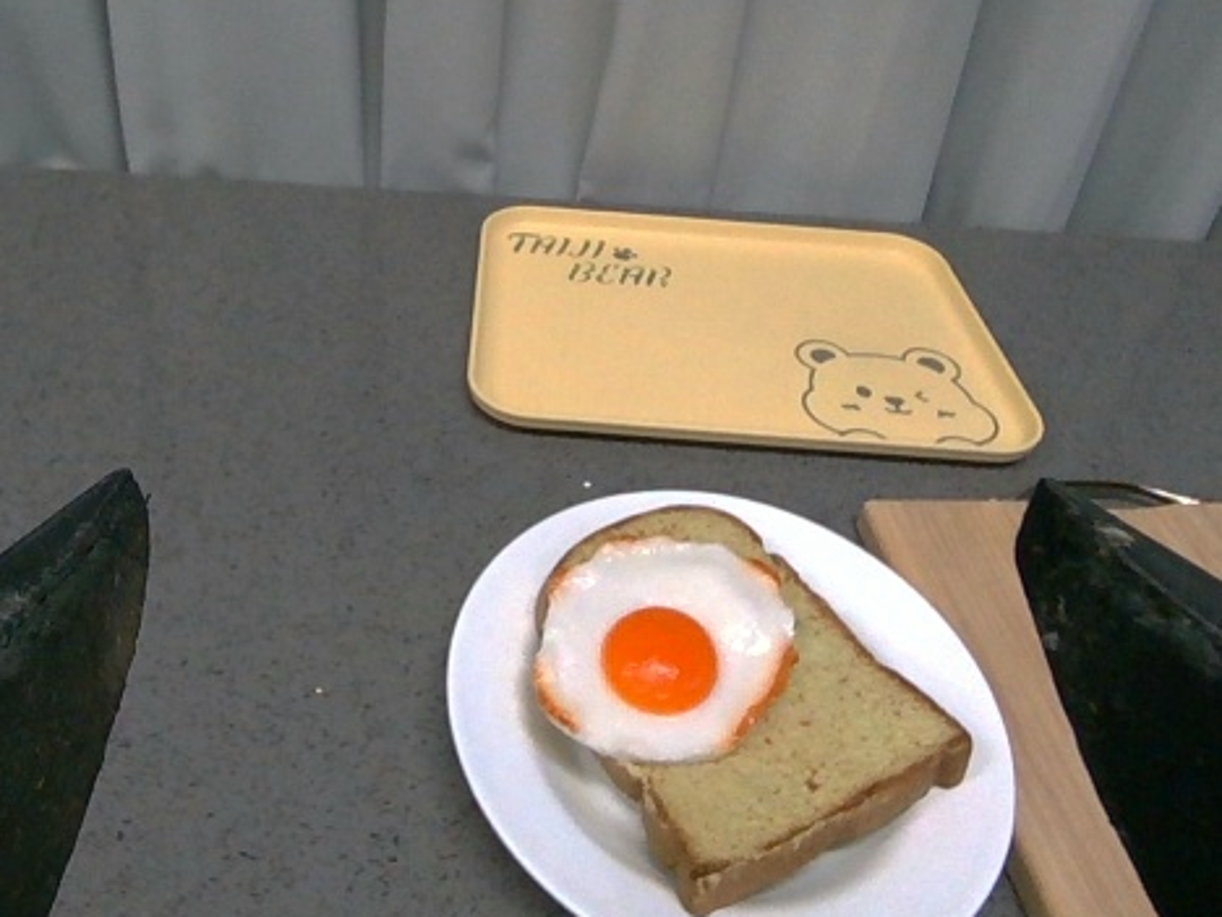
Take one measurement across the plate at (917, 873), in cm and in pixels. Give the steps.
Physical size ≈ 20.1 cm
Edges: (450, 711), (996, 711)
Apparent size = 996 − 450 = 546 px
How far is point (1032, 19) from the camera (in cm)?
69.0
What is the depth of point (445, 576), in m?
0.455
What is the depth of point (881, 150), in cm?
73.7
